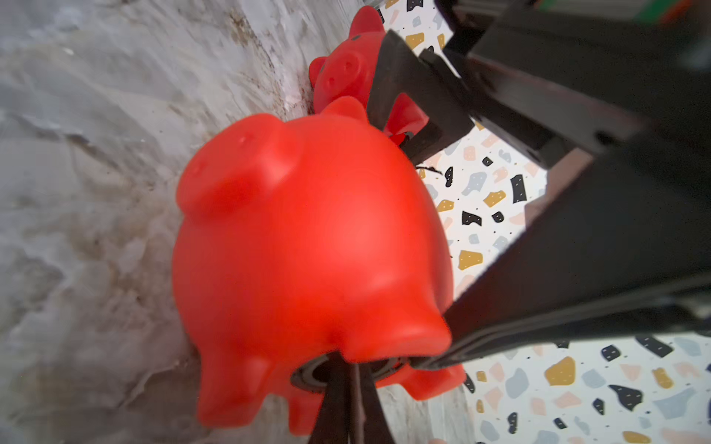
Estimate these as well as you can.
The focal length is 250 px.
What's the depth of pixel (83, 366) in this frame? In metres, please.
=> about 0.078m
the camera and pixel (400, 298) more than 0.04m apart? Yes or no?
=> yes
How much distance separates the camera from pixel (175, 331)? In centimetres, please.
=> about 10.1cm
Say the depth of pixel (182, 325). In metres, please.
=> about 0.104m
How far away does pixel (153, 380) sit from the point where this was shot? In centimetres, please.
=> about 9.2cm
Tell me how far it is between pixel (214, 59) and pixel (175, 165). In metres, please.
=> about 0.077m
